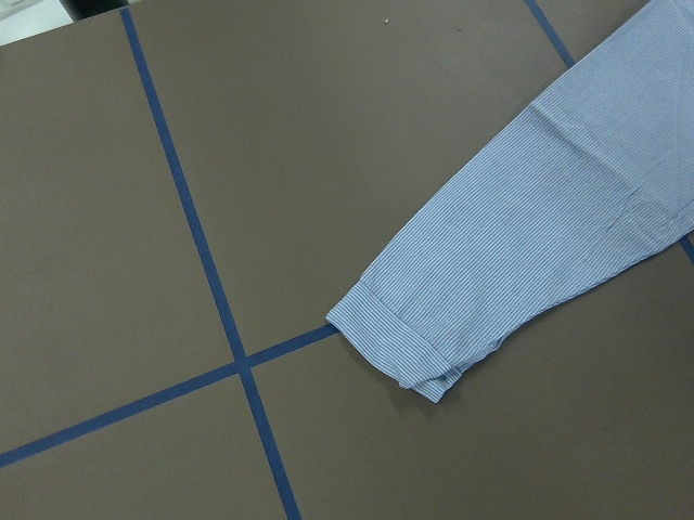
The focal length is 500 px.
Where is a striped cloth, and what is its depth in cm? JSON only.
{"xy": [579, 192], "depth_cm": 46.4}
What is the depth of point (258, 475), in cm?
39.0
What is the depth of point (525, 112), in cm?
48.8
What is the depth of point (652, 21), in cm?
52.5
